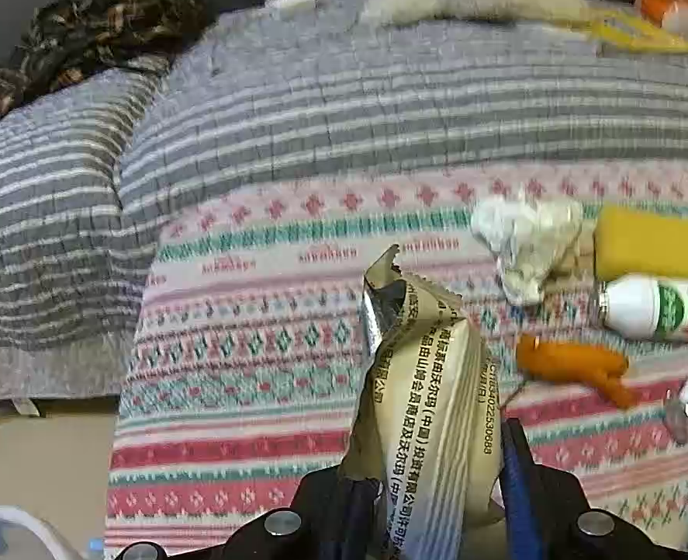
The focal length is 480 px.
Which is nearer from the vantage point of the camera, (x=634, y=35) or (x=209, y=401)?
(x=209, y=401)

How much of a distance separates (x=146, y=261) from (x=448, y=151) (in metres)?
0.285

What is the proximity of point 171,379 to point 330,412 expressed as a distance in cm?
10.4

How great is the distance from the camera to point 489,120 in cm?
38.5

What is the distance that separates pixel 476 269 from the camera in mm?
310

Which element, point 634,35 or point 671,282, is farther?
point 634,35

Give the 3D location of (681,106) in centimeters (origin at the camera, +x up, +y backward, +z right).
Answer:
(18.9, -37.6, 33.1)

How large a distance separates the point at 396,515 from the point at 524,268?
21.2 centimetres

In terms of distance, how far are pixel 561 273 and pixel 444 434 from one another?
237 millimetres

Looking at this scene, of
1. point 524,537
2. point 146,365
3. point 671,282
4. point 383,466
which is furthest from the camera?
point 146,365

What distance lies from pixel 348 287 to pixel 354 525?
0.232 meters

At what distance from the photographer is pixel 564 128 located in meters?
0.380

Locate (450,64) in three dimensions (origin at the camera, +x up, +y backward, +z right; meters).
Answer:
(0.207, -0.417, 0.093)

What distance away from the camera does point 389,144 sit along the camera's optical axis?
1.277ft

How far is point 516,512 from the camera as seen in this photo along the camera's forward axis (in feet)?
0.267

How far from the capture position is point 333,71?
0.430 metres

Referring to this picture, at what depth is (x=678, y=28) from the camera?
574 mm

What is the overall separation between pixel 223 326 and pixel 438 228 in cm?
16.3

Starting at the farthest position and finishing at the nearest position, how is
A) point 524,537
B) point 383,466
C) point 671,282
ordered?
point 671,282 → point 383,466 → point 524,537

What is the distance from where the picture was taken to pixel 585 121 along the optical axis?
37.9 centimetres

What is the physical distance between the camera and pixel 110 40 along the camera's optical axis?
1.877 feet

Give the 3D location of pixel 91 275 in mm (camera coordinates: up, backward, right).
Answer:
(9, -441, -261)

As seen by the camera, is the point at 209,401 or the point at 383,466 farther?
the point at 209,401
